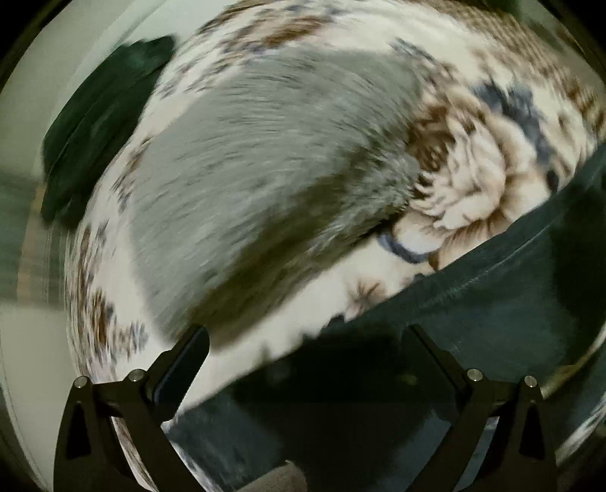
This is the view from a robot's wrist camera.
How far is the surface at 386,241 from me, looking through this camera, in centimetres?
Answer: Seen from the camera, the surface at 386,241 lies at a depth of 18.6 centimetres.
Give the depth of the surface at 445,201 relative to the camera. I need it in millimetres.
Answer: Looking through the camera, the surface at 445,201 is about 170 millimetres away.
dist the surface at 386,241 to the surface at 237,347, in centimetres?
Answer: As the crow flies, the surface at 386,241 to the surface at 237,347 is 18.3 centimetres.
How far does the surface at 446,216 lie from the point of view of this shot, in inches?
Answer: From the viewpoint of this photo, the surface at 446,216 is 6.6 inches away.
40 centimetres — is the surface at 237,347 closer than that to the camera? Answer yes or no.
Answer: yes
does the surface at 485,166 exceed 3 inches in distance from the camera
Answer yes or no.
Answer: yes
